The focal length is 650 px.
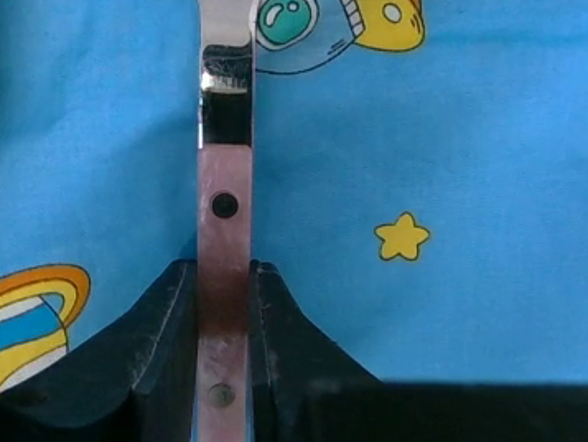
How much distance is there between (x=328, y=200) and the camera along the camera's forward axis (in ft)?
0.48

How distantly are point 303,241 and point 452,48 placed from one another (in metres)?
0.05

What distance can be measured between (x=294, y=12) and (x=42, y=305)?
0.270 ft

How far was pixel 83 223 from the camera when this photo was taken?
134 millimetres

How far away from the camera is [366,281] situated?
15.3cm

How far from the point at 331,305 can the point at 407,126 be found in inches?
1.76

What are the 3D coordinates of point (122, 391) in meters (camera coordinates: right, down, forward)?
(-0.019, 0.019, 0.073)

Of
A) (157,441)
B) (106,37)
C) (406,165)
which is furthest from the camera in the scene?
(406,165)

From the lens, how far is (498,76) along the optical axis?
0.14 metres

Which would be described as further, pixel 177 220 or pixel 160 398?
pixel 177 220

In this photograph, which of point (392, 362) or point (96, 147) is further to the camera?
point (392, 362)

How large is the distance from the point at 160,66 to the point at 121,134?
0.02m

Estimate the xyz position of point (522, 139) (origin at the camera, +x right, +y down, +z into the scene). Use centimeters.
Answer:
(5.2, -1.9, 14.9)

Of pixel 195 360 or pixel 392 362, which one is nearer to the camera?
pixel 195 360

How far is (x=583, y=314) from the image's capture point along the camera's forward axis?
16.5 centimetres

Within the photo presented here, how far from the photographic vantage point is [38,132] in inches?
5.02

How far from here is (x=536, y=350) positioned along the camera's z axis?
166mm

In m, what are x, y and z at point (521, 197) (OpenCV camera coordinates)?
(0.053, -0.006, 0.153)

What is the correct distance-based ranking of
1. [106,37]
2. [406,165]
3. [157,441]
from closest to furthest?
[157,441], [106,37], [406,165]

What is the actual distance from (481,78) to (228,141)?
58 millimetres

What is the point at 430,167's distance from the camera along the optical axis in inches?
5.79

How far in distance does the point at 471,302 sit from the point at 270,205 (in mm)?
56

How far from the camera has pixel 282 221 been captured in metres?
0.14
